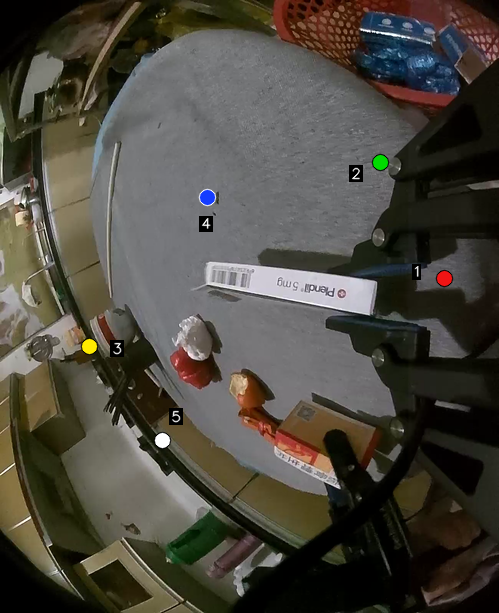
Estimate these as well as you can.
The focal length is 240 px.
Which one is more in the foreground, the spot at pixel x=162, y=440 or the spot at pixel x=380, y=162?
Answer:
spot at pixel x=380, y=162
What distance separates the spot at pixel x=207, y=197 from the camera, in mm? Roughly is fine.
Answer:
179
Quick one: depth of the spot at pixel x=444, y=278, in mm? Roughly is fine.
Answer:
99
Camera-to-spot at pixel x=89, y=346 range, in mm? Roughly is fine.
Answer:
1623
